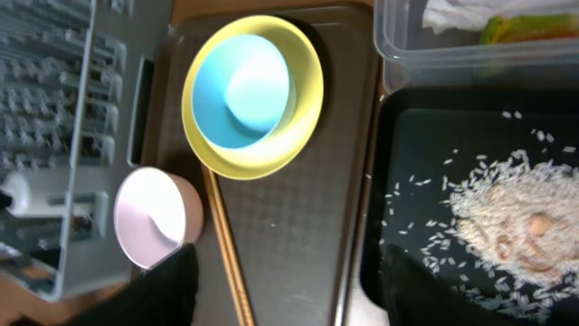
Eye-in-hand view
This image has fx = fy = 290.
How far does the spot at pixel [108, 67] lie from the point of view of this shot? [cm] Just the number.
35.7
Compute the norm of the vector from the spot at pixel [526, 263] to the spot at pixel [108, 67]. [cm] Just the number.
47.3
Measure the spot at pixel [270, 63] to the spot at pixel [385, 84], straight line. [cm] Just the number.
12.5
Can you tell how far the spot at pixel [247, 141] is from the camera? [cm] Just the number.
33.1
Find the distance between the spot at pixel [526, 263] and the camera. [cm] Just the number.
23.3
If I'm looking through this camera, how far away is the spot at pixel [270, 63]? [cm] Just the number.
32.4
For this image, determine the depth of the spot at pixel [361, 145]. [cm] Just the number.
29.1
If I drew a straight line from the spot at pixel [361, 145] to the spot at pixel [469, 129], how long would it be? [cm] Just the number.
9.5
